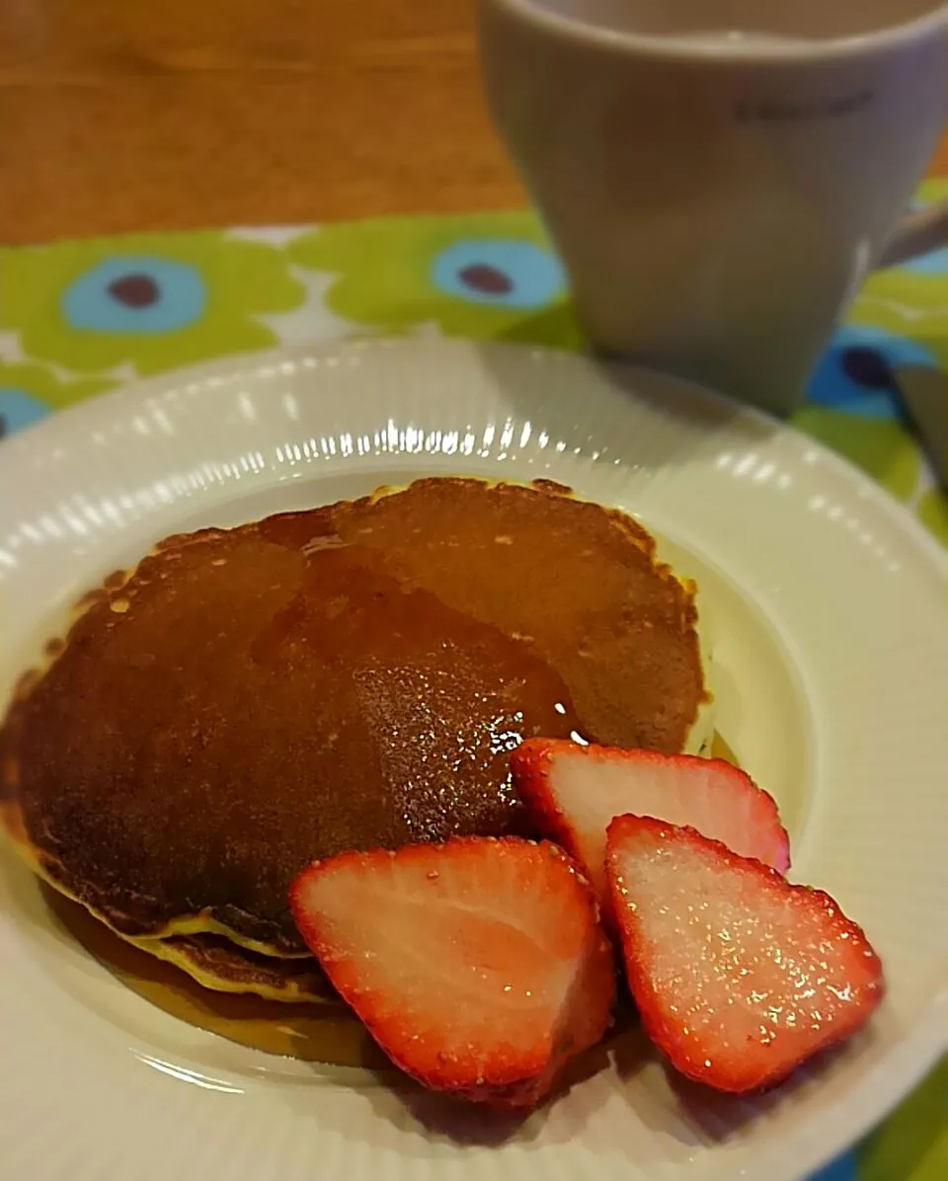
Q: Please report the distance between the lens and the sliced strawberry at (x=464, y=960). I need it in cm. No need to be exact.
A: Its depth is about 21 cm.
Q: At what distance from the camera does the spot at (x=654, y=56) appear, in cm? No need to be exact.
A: 25 cm or so.
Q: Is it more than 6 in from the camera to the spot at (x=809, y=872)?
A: yes
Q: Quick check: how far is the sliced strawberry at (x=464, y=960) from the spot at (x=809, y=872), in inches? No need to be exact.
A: Approximately 2 in.
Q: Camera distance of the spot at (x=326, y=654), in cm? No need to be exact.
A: Somewhere near 25 cm.
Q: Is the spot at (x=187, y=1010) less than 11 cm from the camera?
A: no
